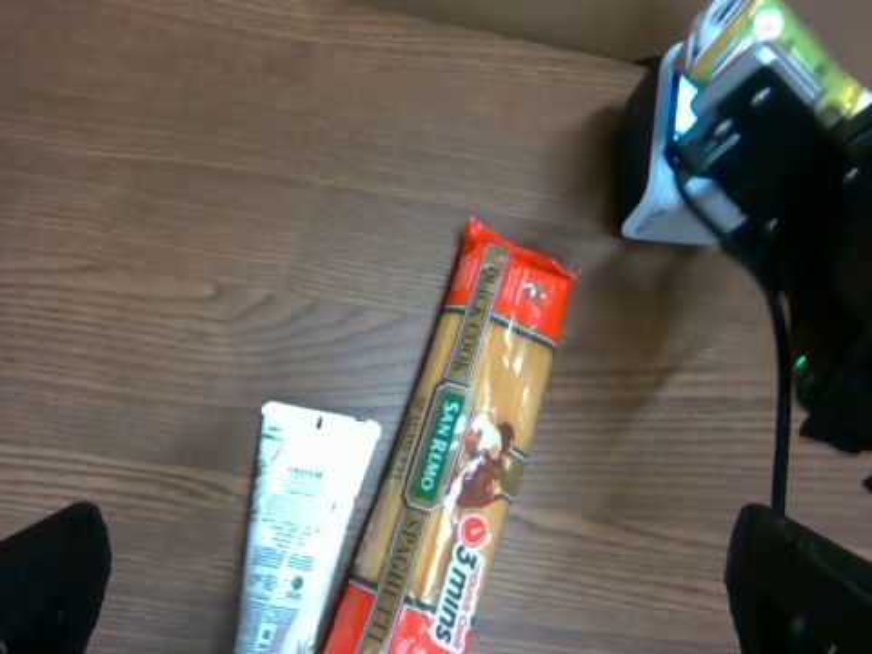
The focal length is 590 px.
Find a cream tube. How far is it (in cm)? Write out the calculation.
Pixel: (317, 445)
Opposite edges: (249, 527), (344, 537)
Size in the image = sqrt((344 - 249)^2 + (537 - 527)^2) = 96 px
Physical size: about 5.7 cm
Distance from the camera = focal length * physical size / size in the image = 590 * 5.7 / 96 = 35.0 cm
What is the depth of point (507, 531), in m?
0.388
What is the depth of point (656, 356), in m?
0.437
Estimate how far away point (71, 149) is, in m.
0.414
